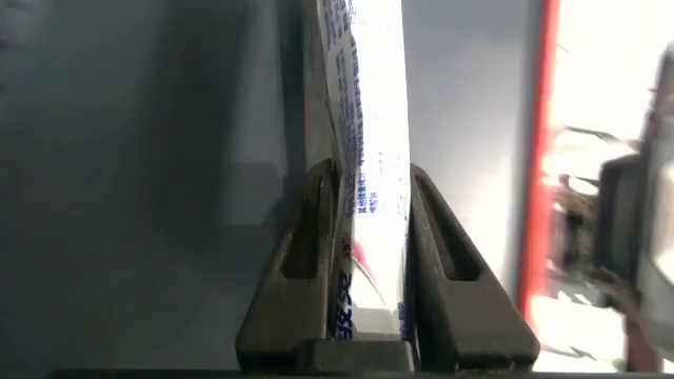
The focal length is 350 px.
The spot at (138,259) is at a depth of 0.168 metres.
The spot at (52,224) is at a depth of 0.169 metres.
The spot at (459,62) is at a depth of 0.174 metres.
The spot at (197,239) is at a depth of 0.171 metres.
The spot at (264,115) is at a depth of 0.180 metres.
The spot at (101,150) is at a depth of 0.173 metres.
